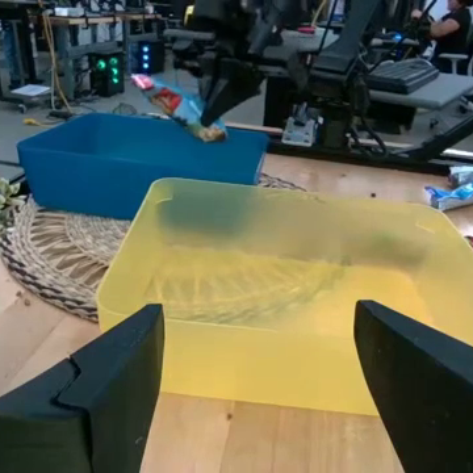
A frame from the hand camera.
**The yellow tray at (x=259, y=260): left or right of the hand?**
right

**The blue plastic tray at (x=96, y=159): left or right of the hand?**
left

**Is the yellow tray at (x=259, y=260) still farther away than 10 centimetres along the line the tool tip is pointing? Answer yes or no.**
yes

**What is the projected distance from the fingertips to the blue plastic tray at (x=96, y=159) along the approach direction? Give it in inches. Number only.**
13.1

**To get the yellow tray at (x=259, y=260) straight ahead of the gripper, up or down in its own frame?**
down

